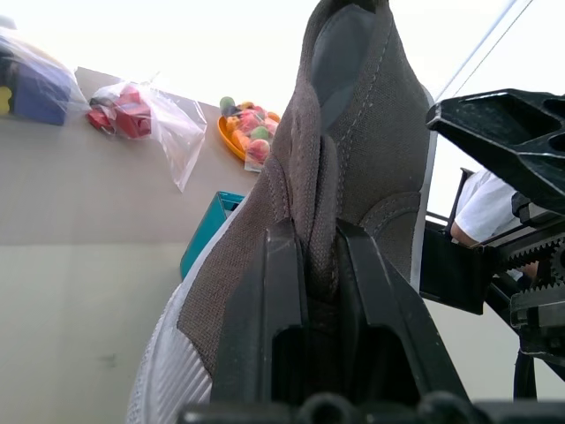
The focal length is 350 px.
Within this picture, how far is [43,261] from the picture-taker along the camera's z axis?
26.0 centimetres

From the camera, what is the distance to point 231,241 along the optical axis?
0.357 ft

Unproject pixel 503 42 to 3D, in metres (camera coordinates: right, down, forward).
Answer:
(0.687, -0.520, 1.051)

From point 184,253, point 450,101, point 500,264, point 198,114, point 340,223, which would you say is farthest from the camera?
point 198,114

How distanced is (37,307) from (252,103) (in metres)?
0.478

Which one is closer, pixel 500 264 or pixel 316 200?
pixel 316 200

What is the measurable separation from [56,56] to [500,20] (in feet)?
3.957

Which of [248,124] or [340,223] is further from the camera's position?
[248,124]

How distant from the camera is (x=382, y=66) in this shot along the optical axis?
12.2cm

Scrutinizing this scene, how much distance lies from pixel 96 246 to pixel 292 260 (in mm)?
275

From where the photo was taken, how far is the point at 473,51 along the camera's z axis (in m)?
1.127

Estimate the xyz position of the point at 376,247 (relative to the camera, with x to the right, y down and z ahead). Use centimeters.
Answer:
(2.1, 0.8, 7.6)

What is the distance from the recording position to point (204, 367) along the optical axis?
0.081m

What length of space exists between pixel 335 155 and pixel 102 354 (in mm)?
222

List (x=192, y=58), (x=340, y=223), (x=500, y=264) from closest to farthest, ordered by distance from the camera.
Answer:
(x=340, y=223)
(x=500, y=264)
(x=192, y=58)

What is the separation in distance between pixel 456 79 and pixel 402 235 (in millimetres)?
1297

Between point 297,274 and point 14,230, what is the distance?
29.0 centimetres

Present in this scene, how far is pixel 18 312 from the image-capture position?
226 mm

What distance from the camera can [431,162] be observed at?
13.5cm

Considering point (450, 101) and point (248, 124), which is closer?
point (450, 101)

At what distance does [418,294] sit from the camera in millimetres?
67

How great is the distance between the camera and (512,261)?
0.474 feet

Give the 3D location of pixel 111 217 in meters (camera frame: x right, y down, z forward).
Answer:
(-0.160, 0.006, 0.327)
